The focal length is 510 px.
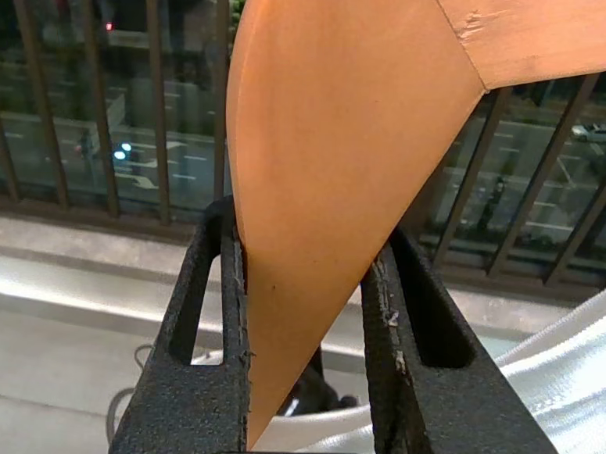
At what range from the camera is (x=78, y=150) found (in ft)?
3.640

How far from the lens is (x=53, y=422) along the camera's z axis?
3.676 ft

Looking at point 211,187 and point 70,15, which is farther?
point 211,187

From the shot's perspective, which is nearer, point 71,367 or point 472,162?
point 472,162

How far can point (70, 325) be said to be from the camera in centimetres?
131.5

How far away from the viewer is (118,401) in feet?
3.849

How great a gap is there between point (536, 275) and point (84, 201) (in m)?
1.063

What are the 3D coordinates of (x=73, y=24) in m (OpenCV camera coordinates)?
(-0.425, -0.377, 0.916)

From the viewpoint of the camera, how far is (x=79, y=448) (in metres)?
1.086

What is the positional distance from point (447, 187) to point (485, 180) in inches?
2.89

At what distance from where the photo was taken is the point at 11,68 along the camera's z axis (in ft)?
3.242

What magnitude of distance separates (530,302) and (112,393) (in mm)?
991

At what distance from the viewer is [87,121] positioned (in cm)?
105.4

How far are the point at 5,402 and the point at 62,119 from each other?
67.5 cm

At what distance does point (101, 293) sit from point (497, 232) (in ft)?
3.100

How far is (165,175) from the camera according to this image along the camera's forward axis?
3.636 feet

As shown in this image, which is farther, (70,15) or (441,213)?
(441,213)

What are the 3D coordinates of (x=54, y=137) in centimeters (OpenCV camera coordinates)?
(-53.9, -19.6, 106.7)

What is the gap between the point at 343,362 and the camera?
4.247 ft

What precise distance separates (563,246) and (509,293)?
15.0cm

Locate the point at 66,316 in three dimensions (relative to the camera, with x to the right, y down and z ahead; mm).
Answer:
(-625, 238, 1305)
